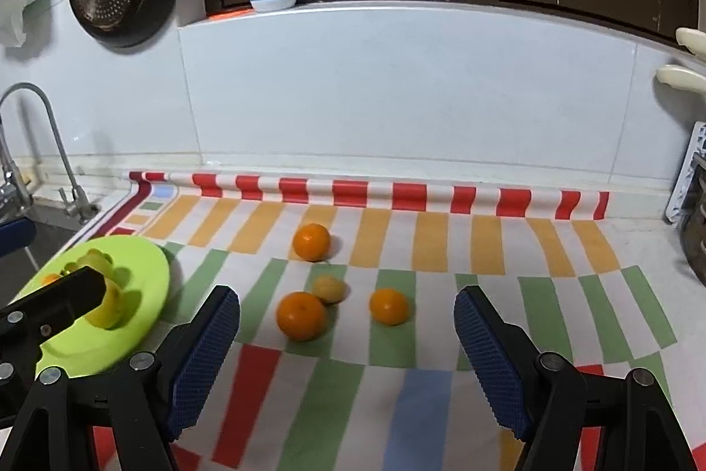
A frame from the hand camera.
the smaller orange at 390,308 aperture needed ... 34 mm.
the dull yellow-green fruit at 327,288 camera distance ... 310 mm.
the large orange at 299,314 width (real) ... 42 mm.
